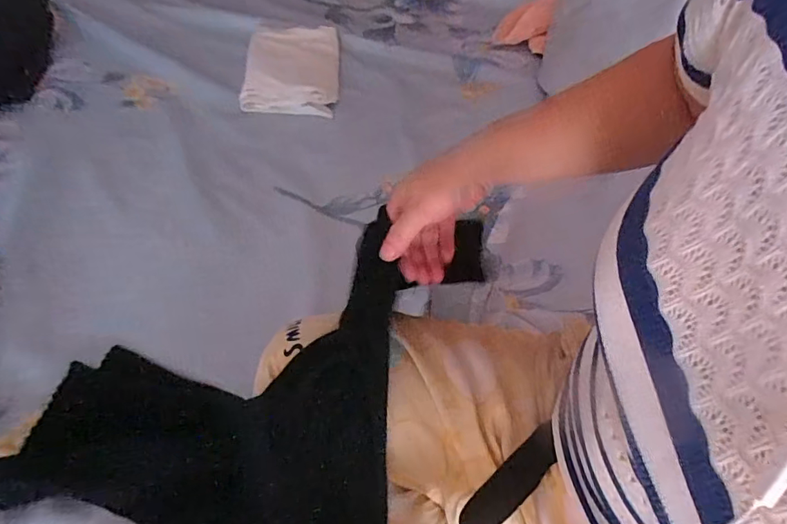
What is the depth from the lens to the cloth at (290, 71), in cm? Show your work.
Opposite edges: (244, 72), (340, 71)
True span parallel to the image plane ≈ 17.0 cm
Span in the image = √((340 - 244)² + (72 - 71)²) = 96 px
Focal length ≈ 480 px
Depth = focal length · true span / span in the image = 480 · 17.0 / 96 = 85.0 cm
